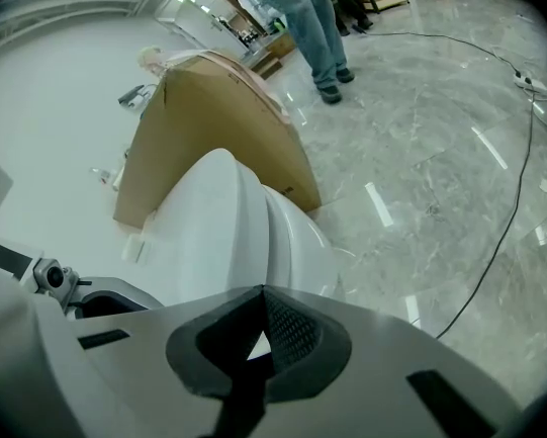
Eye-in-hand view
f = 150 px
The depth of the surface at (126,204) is 465 millimeters.
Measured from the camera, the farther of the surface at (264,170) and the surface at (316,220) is the surface at (316,220).
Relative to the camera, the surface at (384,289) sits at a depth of 410 millimeters.
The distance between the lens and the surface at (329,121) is 761 millimeters.
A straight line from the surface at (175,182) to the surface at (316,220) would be 550 millimeters long.
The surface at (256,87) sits 411 millimeters from the camera.
